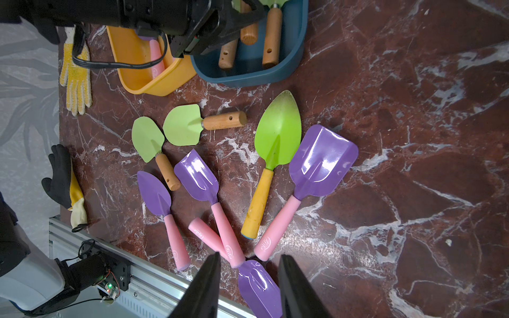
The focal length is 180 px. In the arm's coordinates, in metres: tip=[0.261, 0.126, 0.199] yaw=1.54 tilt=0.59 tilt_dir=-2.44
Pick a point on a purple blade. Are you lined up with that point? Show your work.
Purple blade: pixel (259, 292)
Going straight down, the gripper lands at: (301, 193)
Offset right in the image ≈ -0.065 m
Offset up in the image ≈ -0.161 m
Image right, in the arm's axes = (cos(yaw), sin(yaw)) = (cos(1.54), sin(1.54)) = (0.031, 1.000)
Image up, in the arm's axes = (-sin(yaw), cos(yaw)) = (-1.000, 0.031)
Move = offset right × image right + offset up × image up = -0.065 × (0.031, 1.000) + (-0.161) × (-1.000, 0.031) = (0.159, -0.070) m
New position = tip + move = (0.261, 0.126) + (0.159, -0.070) = (0.420, 0.056) m
Distance to move = √(0.159² + (-0.070)²) = 0.174 m
Lined up (within 0.02 m)? 0.174 ≥ 0.02, so no
